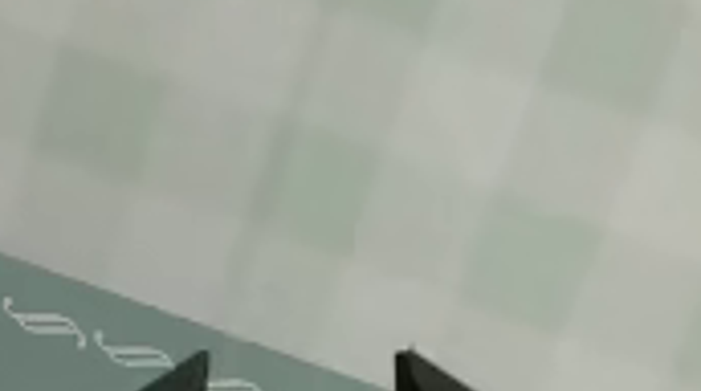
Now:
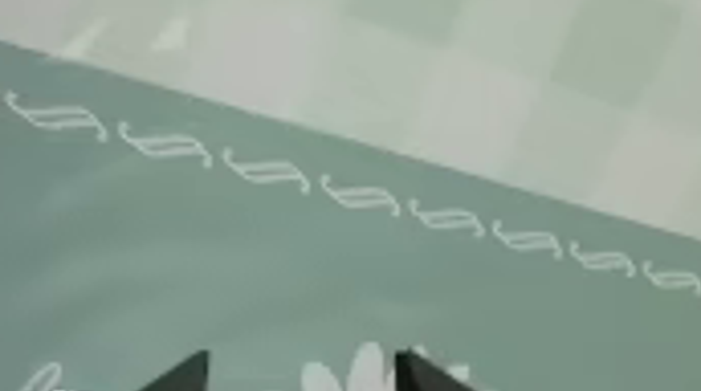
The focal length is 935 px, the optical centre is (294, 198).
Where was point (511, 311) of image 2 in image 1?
out of view
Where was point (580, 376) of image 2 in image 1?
out of view
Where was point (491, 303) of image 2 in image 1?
out of view
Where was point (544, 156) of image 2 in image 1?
out of view
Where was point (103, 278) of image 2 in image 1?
out of view
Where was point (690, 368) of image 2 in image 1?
out of view
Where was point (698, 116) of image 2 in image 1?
out of view
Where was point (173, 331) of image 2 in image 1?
out of view
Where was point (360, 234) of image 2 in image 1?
out of view
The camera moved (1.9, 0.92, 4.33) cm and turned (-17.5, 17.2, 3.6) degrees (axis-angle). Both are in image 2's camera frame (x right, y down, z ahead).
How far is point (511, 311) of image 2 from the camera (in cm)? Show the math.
In image 1: out of view, so can't triangulate
Estimated depth ≈ 36.5 cm
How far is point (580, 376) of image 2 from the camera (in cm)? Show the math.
In image 1: out of view, so can't triangulate
Estimated depth ≈ 38.7 cm
